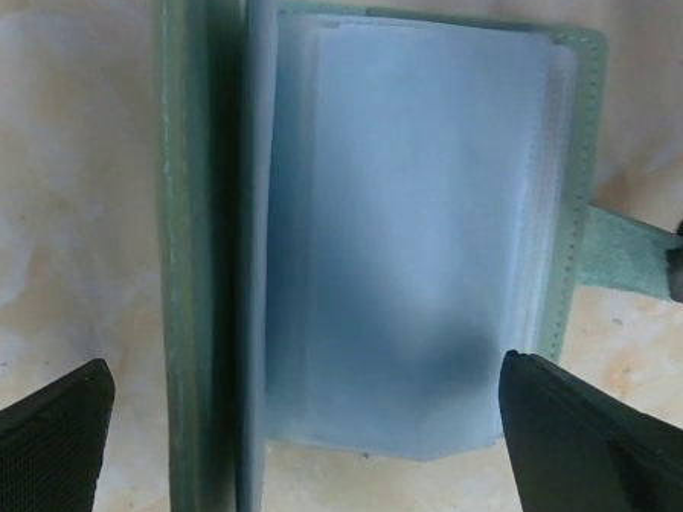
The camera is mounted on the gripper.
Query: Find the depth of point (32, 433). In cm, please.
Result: 10.0 centimeters
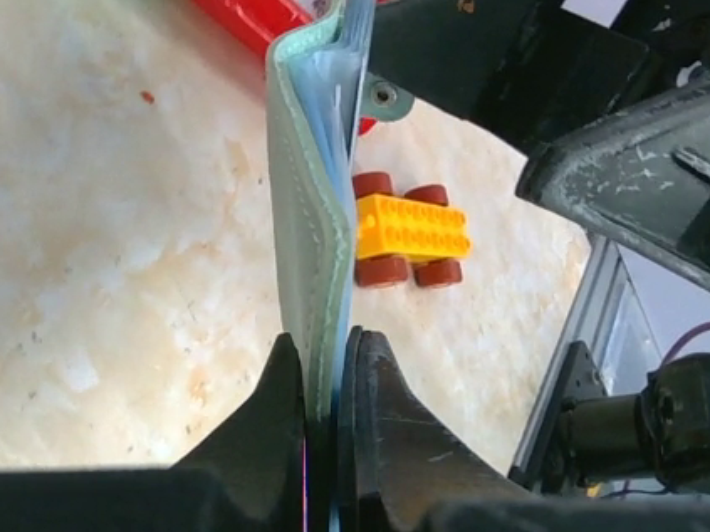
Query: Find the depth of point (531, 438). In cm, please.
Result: 54.0 centimeters
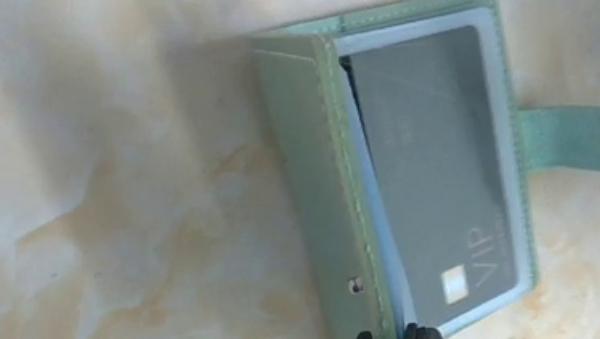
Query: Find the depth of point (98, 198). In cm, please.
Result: 17.1 centimeters
